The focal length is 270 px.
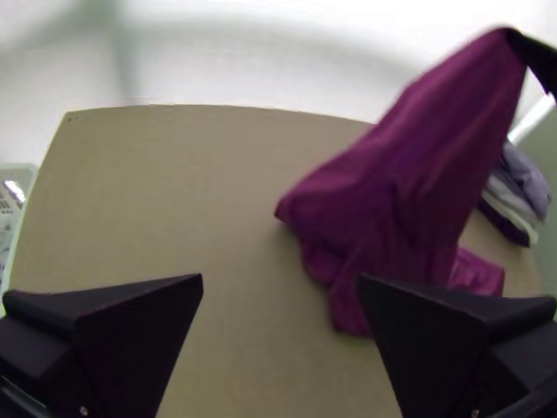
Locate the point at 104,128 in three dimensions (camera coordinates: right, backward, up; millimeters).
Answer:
(-323, -405, 151)

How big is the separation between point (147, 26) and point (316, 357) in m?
0.593

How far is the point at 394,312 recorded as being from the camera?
7.9 cm

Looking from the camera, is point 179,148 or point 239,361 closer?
point 239,361

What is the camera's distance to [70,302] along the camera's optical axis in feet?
0.151

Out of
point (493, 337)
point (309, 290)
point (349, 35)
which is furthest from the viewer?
point (349, 35)

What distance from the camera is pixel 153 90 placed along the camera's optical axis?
1.560 ft

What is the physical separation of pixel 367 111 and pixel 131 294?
0.661 m

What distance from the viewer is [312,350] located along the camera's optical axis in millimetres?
312

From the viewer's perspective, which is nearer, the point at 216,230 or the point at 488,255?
the point at 216,230

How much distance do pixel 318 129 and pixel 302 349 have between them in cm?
39.6

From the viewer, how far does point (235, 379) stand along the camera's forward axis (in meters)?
0.274

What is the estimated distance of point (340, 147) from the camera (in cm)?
49.9

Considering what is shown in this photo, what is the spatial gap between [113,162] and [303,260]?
1.124ft

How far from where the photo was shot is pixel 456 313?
0.049m

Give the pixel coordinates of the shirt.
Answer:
(406, 193)

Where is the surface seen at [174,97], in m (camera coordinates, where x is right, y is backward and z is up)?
(-0.220, -0.501, 0.238)

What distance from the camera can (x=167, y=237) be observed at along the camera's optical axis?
343 mm
